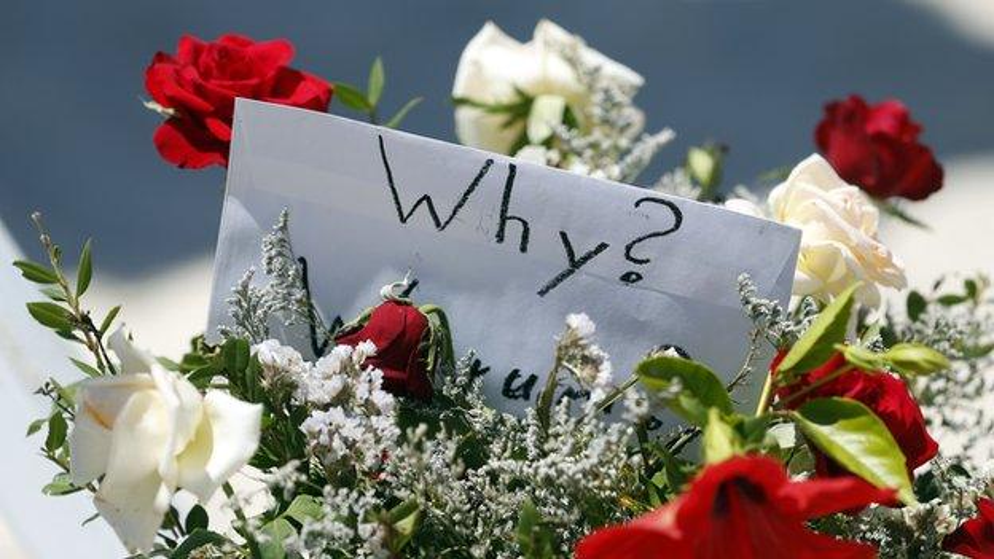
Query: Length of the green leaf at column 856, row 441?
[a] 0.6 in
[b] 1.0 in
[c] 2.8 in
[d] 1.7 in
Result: d
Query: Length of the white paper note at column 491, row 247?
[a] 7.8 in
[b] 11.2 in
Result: a
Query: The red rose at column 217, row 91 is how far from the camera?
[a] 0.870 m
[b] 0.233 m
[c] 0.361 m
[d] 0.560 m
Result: a
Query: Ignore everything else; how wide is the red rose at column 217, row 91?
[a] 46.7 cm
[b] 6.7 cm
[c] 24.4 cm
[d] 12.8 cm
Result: b
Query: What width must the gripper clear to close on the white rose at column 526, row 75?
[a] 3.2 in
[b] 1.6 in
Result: a
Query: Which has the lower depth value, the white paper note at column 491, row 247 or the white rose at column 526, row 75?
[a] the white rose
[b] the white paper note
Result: b
